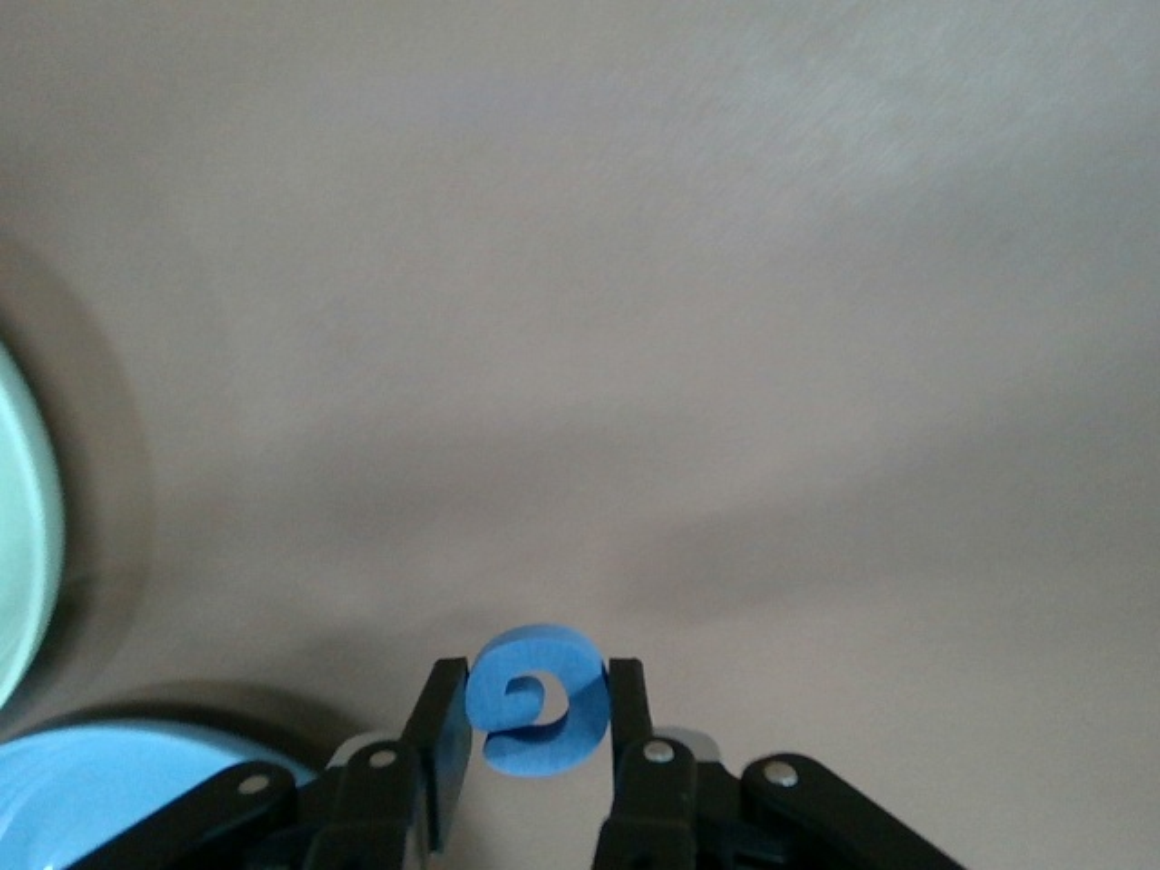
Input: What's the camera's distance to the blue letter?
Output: 14.6 cm.
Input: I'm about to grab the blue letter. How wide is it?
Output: 2.9 cm.
